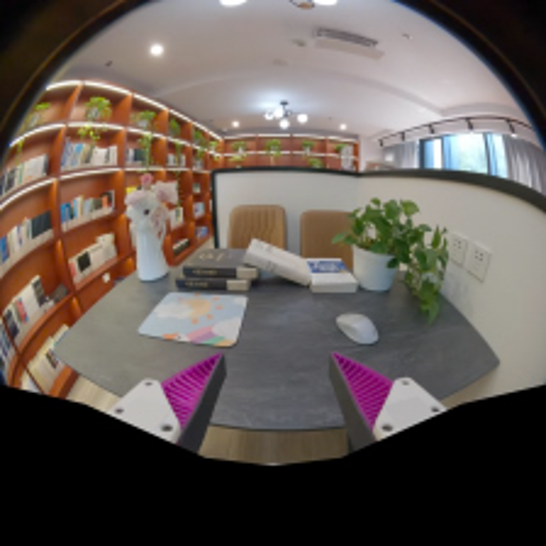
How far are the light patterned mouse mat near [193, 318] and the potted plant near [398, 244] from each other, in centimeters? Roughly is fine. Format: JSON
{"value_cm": 55}
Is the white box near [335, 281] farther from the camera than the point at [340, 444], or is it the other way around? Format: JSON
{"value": "point at [340, 444]"}
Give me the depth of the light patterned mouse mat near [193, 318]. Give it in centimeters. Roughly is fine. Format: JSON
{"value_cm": 49}
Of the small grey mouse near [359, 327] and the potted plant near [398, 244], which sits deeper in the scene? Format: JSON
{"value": "potted plant"}
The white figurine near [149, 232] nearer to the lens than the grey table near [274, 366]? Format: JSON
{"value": false}
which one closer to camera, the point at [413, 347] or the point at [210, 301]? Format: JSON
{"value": "point at [413, 347]"}
